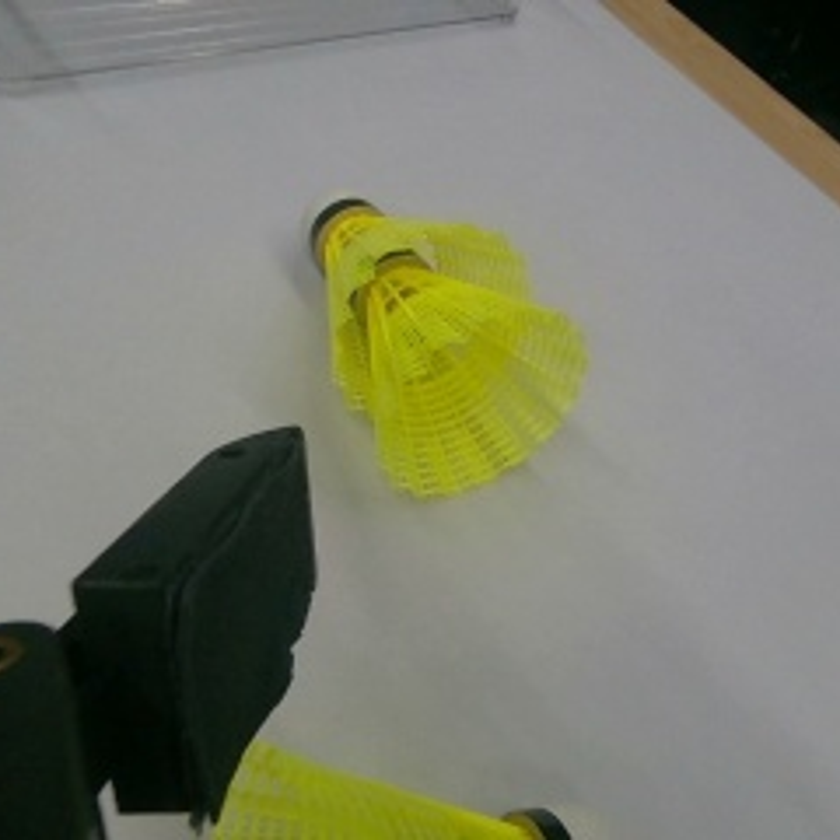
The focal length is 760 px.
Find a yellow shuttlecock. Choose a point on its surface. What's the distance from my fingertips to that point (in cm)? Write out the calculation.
Where the fingertips would meet: at (583, 478), depth ≈ 11.2 cm
Yellow shuttlecock: at (439, 344), depth ≈ 21.9 cm
Forward = object depth - fingertip depth = 21.9 - 11.2 = 10.7 cm
Right of the fingertips ≈ -3.3 cm
Down from the fingertips ≈ -3.1 cm
Total distance = sqrt(forward^2 + right^2 + down^2) = sqrt(10.7^2 + (-3.3)^2 + (-3.1)^2) = 11.6 cm
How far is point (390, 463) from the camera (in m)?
0.214
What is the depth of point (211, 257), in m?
0.249
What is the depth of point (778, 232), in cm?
35.3
